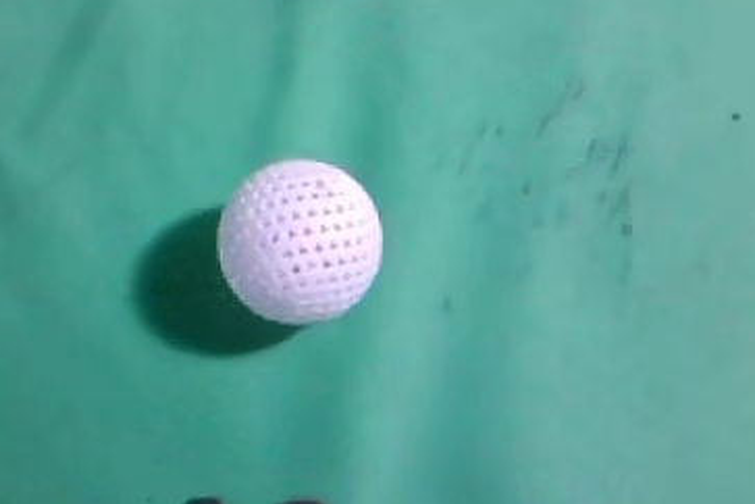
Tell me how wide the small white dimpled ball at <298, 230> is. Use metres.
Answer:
about 0.038 metres
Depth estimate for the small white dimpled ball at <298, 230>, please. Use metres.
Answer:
about 0.228 metres
